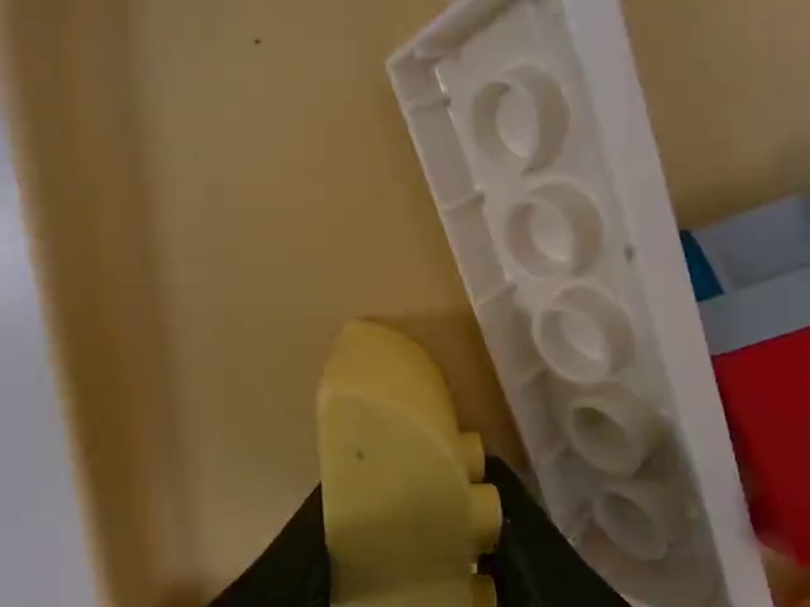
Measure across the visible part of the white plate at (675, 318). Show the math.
Real size ~ 3.0 cm
Edge pixels: (483, 337), (691, 284)
Size in pixels = sqrt((691 - 483)**2 + (337 - 284)**2) = 215 px
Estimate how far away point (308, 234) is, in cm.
8.9
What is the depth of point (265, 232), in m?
0.090
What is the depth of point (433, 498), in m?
0.064
